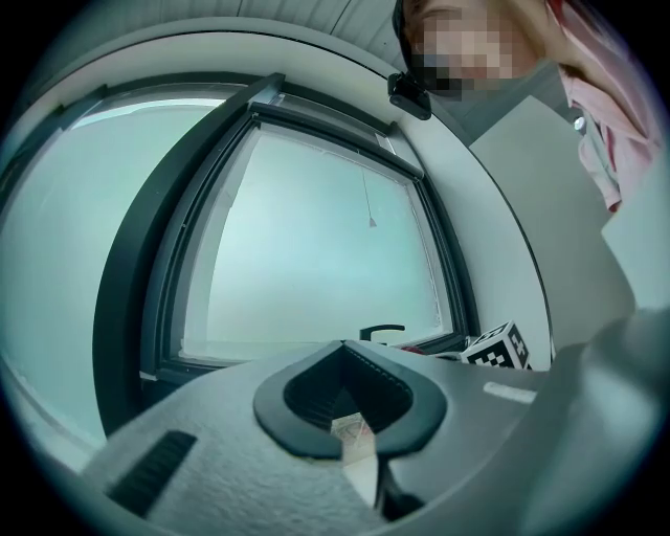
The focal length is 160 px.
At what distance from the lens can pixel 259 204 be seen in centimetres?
37.5

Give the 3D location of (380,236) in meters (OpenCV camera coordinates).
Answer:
(0.146, -0.105, 0.531)

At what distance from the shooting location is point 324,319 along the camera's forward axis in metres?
0.350

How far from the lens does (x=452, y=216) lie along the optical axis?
1.988 ft

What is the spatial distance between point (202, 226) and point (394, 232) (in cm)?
58.7

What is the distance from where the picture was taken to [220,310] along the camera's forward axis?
0.266 meters

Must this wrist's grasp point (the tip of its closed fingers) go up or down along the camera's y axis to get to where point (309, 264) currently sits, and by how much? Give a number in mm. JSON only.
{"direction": "up", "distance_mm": 58}

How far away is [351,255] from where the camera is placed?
0.446 m

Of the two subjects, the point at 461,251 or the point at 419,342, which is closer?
the point at 419,342

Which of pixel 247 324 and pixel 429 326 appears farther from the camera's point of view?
pixel 429 326

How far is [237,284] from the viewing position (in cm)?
29.6

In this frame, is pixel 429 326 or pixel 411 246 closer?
pixel 429 326

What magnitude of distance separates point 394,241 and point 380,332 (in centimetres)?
32.4

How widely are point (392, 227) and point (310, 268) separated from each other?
1.215 feet

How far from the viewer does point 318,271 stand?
386 mm

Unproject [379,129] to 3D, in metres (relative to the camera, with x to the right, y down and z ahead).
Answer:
(0.319, -1.062, 0.976)

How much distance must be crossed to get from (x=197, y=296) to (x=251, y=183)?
326 millimetres

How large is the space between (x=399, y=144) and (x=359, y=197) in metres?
0.738

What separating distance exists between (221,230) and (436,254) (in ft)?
2.395

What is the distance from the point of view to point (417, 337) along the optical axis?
1.485 feet

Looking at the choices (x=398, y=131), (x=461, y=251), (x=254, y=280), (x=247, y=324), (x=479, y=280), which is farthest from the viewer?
(x=398, y=131)

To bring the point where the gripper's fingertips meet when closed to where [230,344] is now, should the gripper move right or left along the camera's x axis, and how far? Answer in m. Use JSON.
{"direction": "left", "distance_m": 0.215}

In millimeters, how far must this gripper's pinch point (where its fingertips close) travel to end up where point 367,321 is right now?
309

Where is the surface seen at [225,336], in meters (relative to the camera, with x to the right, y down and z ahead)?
(-0.218, 0.136, 0.254)

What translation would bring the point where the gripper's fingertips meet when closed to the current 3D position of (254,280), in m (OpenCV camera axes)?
(-0.187, -0.024, 0.206)

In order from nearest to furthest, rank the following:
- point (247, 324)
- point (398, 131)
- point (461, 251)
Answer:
point (247, 324)
point (461, 251)
point (398, 131)

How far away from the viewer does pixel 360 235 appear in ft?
1.607
